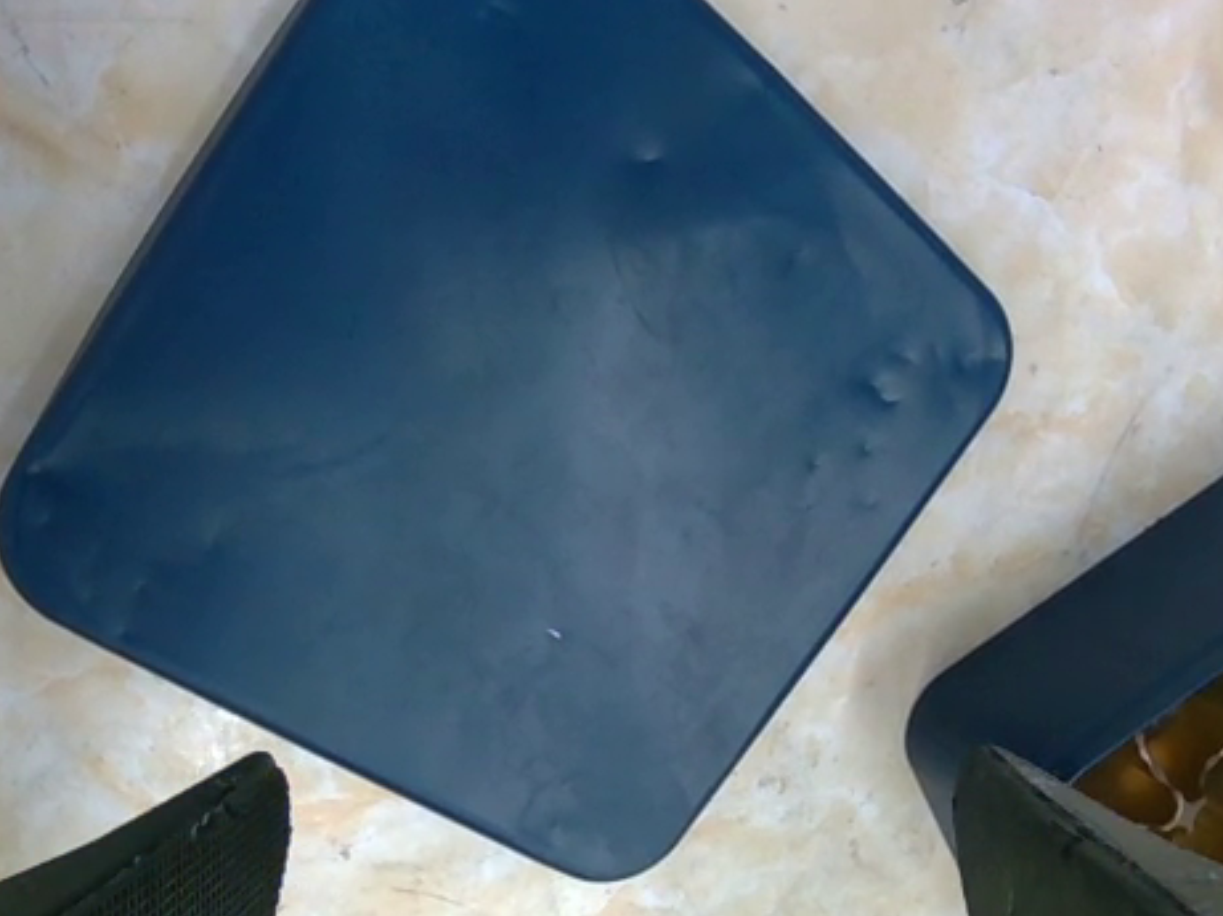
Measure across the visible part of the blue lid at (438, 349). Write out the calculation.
True span ≈ 18.5 cm
Endpoints: (184, 181), (841, 615)
Apparent span = √((841 - 184)² + (615 - 181)²) = 787 px
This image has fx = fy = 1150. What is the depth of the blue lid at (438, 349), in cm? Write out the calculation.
Distance = focal length · true span / apparent span = 1150 · 18.5 / 787 = 27.0 cm
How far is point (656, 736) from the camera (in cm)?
30.0
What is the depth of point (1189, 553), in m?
0.323
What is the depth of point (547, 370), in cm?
25.7
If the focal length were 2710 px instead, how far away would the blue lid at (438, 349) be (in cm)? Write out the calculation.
Distance = focal length · true span / apparent span = 2710 · 18.5 / 787 = 63.7 cm
